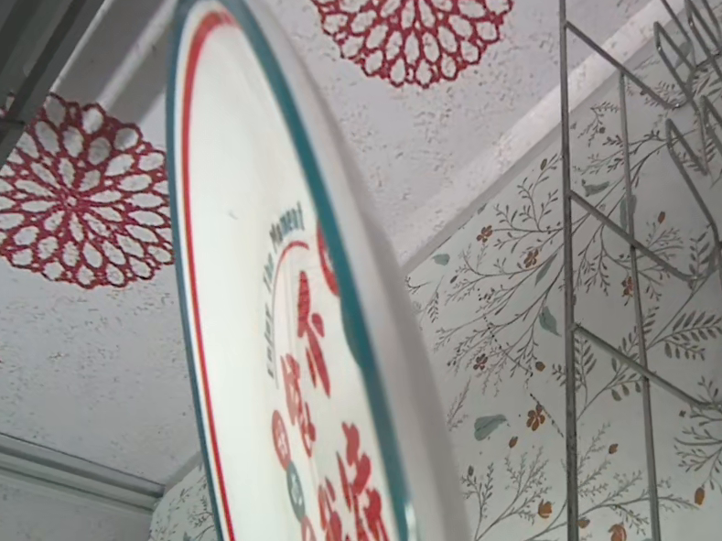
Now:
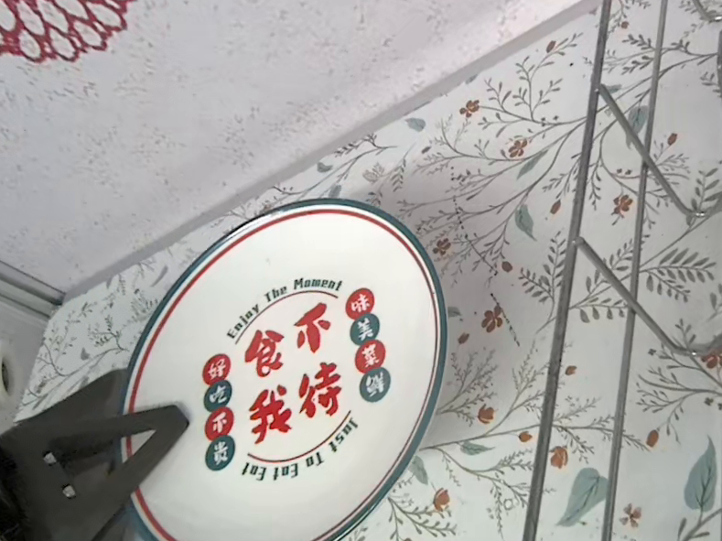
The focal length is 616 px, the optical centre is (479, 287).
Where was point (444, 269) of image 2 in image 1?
[486, 382]
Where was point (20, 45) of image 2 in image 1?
[107, 276]
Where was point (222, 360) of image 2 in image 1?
[299, 507]
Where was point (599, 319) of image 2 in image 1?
[629, 394]
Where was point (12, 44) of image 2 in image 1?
[101, 277]
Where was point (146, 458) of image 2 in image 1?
moved
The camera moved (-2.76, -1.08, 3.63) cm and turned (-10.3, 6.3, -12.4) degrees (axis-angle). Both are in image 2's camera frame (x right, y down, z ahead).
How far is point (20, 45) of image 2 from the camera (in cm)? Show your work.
Same point in image 1: (107, 276)
Lens distortion: small, but non-square pixels can throw off triangulation
Depth ≈ 54.3 cm
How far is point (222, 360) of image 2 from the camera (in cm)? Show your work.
Same point in image 1: (299, 507)
Lens distortion: small, but non-square pixels can throw off triangulation
Depth ≈ 36.6 cm
